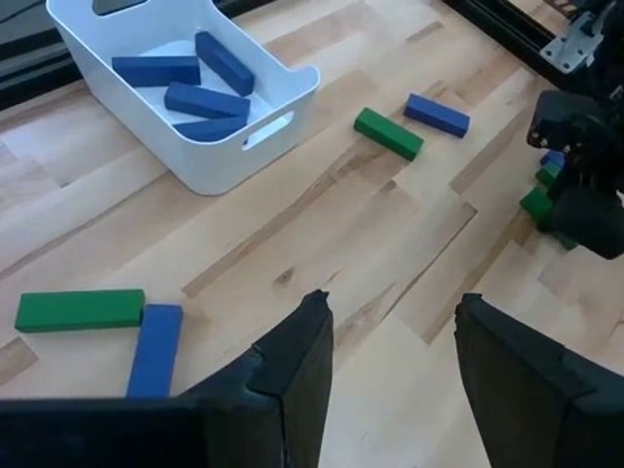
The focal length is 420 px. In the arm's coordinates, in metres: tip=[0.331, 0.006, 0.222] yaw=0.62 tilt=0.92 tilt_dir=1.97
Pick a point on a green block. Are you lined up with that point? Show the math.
Green block: at (74, 310)
Where the gripper would land if it went straight down: (282, 422)
Error right in the picture ≈ -0.150 m
Error up in the picture ≈ 0.064 m
Picture right, in the arm's axes = (cos(yaw), sin(yaw)) = (cos(0.62), sin(0.62)) = (0.814, 0.581)
Picture up, in the arm's axes = (-sin(yaw), cos(yaw)) = (-0.581, 0.814)
Move = error right × picture right + error up × picture up = -0.150 × (0.814, 0.581) + 0.064 × (-0.581, 0.814) = (-0.159, -0.035) m
Goal = tip + move = (0.331, 0.006) + (-0.159, -0.035) = (0.172, -0.029) m
Distance to move = √((-0.159)² + (-0.035)²) = 0.163 m
Lined up (within 0.02 m)? 0.163 ≥ 0.02, so no
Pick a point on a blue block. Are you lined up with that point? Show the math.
Blue block: at (150, 382)
Where the gripper would land if it went straight down: (282, 422)
Error right in the picture ≈ -0.091 m
Error up in the picture ≈ 0.018 m
Picture right, in the arm's axes = (cos(yaw), sin(yaw)) = (cos(0.62), sin(0.62)) = (0.814, 0.581)
Picture up, in the arm's axes = (-sin(yaw), cos(yaw)) = (-0.581, 0.814)
Move = error right × picture right + error up × picture up = -0.091 × (0.814, 0.581) + 0.018 × (-0.581, 0.814) = (-0.085, -0.038) m
Goal = tip + move = (0.331, 0.006) + (-0.085, -0.038) = (0.246, -0.032) m
Distance to move = √((-0.085)² + (-0.038)²) = 0.093 m
Lined up (within 0.02 m)? 0.093 ≥ 0.02, so no
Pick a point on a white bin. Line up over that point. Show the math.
White bin: at (150, 30)
Where the gripper would land if it went straight down: (282, 422)
Error right in the picture ≈ -0.166 m
Error up in the picture ≈ 0.344 m
Picture right, in the arm's axes = (cos(yaw), sin(yaw)) = (cos(0.62), sin(0.62)) = (0.814, 0.581)
Picture up, in the arm's axes = (-sin(yaw), cos(yaw)) = (-0.581, 0.814)
Move = error right × picture right + error up × picture up = -0.166 × (0.814, 0.581) + 0.344 × (-0.581, 0.814) = (-0.335, 0.184) m
Goal = tip + move = (0.331, 0.006) + (-0.335, 0.184) = (-0.004, 0.190) m
Distance to move = √((-0.335)² + 0.184²) = 0.382 m
Lined up before the move (within 0.02 m)? 0.382 ≥ 0.02, so no
